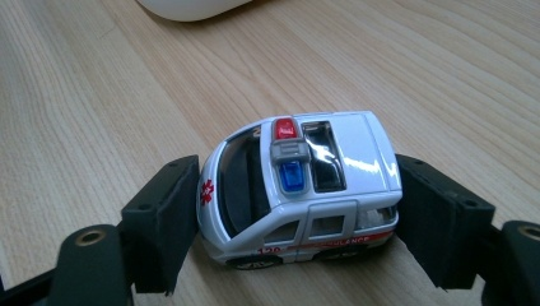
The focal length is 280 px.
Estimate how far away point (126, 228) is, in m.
0.059
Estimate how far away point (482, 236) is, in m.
0.060
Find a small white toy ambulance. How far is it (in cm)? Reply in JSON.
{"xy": [301, 182], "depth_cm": 6.5}
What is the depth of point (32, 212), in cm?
10.4
